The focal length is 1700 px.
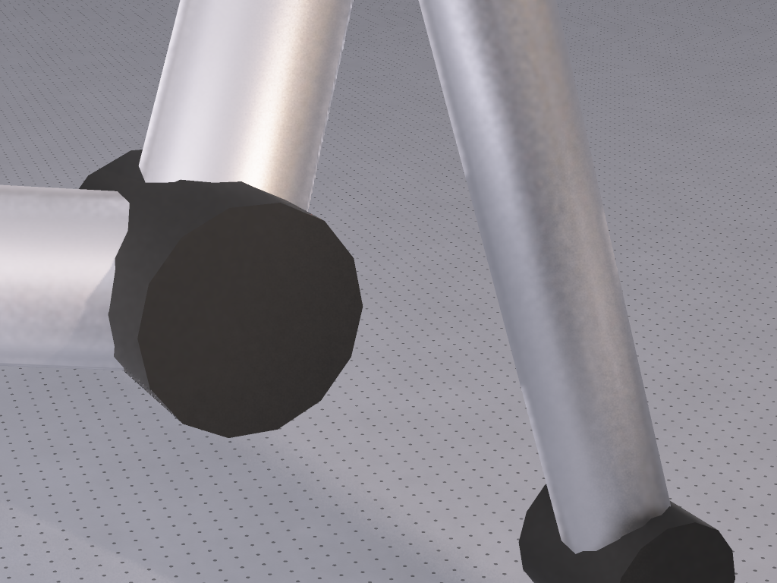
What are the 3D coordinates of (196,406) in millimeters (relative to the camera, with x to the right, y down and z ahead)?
(-41, 25, 363)

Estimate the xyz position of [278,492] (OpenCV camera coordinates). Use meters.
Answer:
(-0.059, 0.106, 0.899)

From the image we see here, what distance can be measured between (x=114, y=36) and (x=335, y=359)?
6.408 feet

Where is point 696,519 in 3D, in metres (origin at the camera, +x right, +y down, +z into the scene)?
(0.106, 0.079, 0.584)

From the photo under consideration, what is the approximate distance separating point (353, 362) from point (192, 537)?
267 mm

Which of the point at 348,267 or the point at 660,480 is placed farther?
the point at 660,480

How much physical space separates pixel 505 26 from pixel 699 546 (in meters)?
0.199

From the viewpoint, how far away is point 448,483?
915 mm

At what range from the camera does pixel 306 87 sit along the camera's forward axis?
0.389 meters

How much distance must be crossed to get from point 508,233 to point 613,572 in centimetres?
12.6

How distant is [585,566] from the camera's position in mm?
582

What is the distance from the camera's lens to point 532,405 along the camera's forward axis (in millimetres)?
564

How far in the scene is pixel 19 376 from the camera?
1054mm

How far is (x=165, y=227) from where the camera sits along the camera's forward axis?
0.357 m

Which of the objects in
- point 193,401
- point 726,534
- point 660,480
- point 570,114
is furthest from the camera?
point 726,534

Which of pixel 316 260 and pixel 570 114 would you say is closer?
pixel 316 260

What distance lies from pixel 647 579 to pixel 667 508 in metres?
0.027

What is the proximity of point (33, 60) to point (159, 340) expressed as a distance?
5.887ft

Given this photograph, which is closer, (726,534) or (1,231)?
(1,231)

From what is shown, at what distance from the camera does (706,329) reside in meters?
1.168

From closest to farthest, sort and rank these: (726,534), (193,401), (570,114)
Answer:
1. (193,401)
2. (570,114)
3. (726,534)

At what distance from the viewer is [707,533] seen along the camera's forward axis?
58.0cm

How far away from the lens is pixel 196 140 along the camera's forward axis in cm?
37.8
